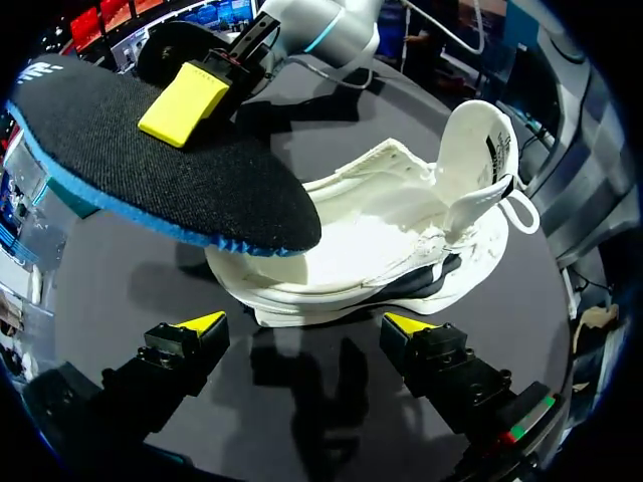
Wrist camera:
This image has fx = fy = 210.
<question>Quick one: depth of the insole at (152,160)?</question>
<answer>1.9 in</answer>
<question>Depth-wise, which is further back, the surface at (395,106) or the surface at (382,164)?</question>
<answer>the surface at (395,106)</answer>
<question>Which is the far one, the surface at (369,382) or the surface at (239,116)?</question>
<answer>the surface at (239,116)</answer>
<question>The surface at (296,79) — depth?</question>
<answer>17.2 in</answer>
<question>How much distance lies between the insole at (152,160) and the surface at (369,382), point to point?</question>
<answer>8.2 in</answer>
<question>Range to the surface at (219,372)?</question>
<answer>6.1 in</answer>
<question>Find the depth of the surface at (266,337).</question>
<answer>6.8 in</answer>
